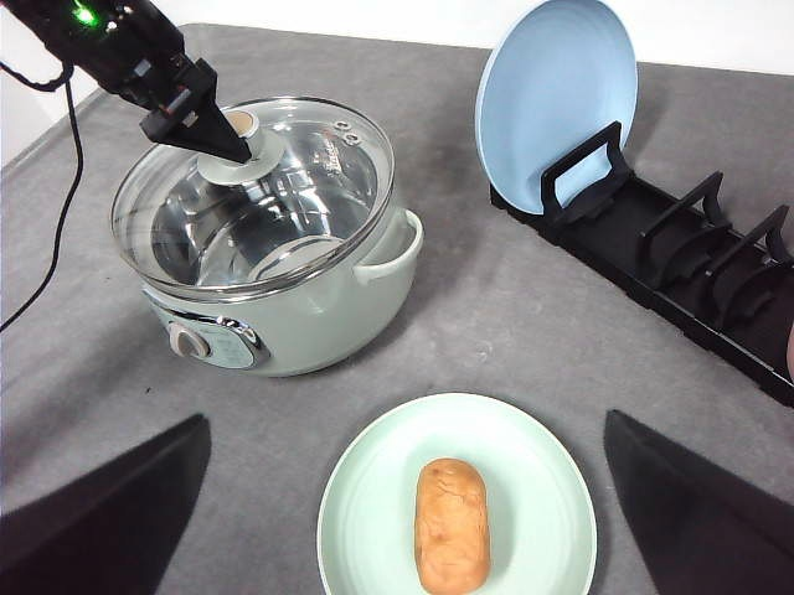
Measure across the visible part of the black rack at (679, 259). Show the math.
Actual size ≈ 12.9 cm
Edges: (638, 302), (720, 183)
Apparent size = √((720 - 638)² + (302 - 183)²) = 145 px
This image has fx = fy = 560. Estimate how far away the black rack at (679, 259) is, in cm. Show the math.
Depth = focal length × actual size / apparent size = 560 × 12.9 / 145 = 49.8 cm
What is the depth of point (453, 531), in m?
0.37
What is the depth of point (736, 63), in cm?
68.9
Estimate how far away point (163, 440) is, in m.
0.13
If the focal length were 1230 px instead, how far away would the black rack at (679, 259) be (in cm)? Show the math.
Depth = focal length × actual size / apparent size = 1230 × 12.9 / 145 = 109.4 cm
